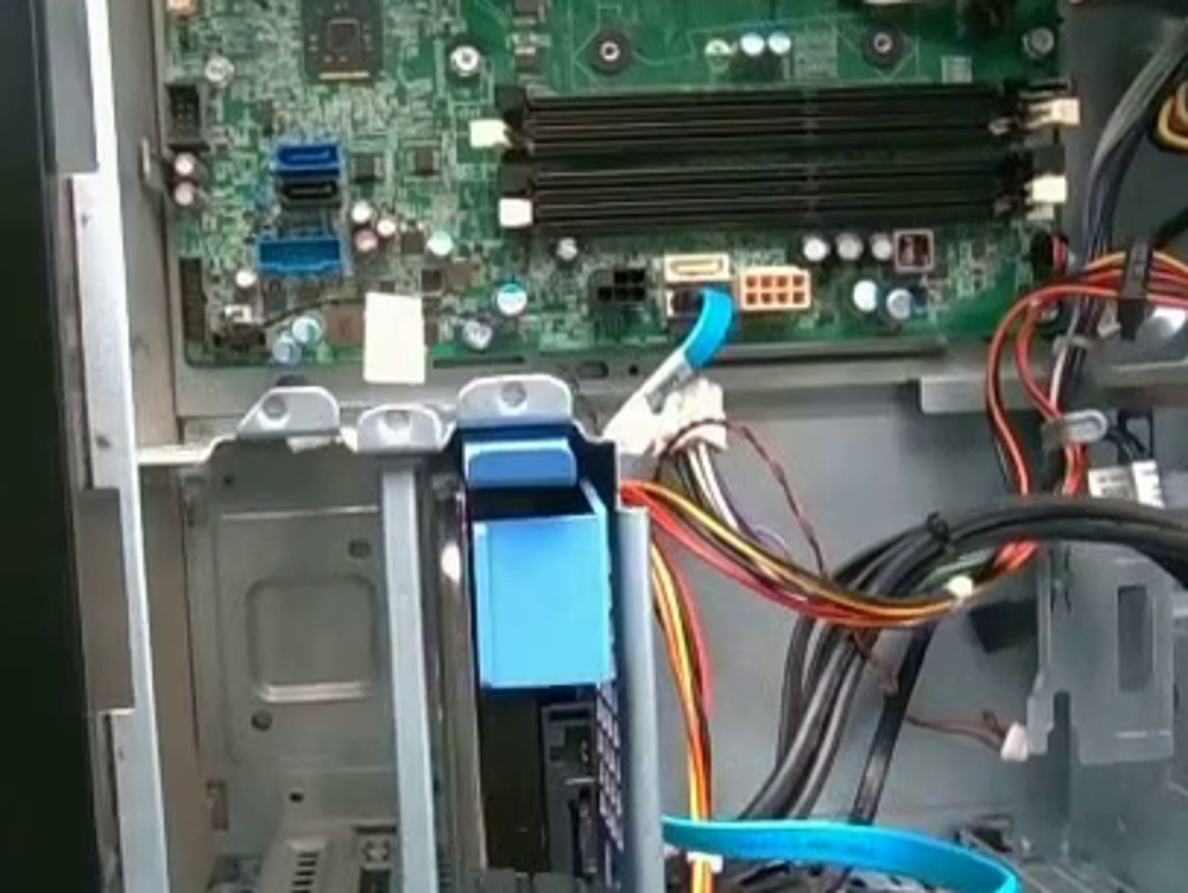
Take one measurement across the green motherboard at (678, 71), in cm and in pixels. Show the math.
Real span ≈ 24.8 cm
Opposite edges: (168, 71), (1054, 71)
Span in the image = 1054 - 168 = 886 px
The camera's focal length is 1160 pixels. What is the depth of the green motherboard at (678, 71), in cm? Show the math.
Depth = focal length * real span / span in the image = 1160 * 24.8 / 886 = 32.5 cm
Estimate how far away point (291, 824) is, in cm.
34.1
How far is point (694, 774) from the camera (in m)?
0.28
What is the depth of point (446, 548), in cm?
19.2
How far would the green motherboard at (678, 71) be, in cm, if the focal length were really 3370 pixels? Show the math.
Depth = focal length * real span / span in the image = 3370 * 24.8 / 886 = 94.3 cm
